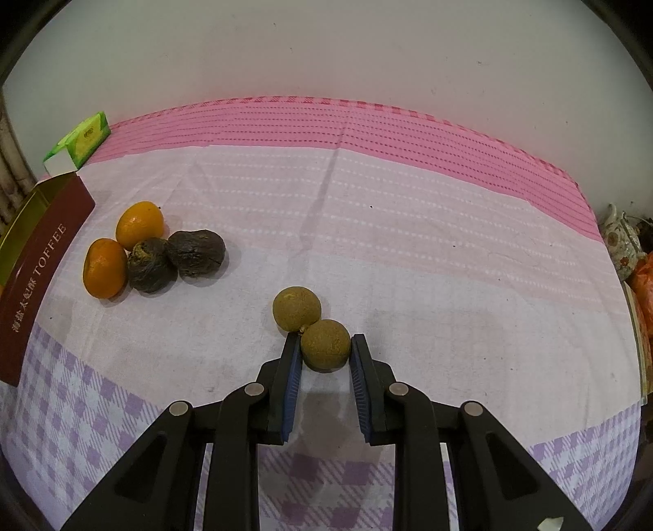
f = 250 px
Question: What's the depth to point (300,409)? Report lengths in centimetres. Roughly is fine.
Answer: 11 cm

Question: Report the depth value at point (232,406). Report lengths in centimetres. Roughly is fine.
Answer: 7 cm

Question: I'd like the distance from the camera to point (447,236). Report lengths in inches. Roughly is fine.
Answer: 7 in

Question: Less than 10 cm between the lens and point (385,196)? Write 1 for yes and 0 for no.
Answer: 0

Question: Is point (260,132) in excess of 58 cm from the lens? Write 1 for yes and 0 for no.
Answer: 0

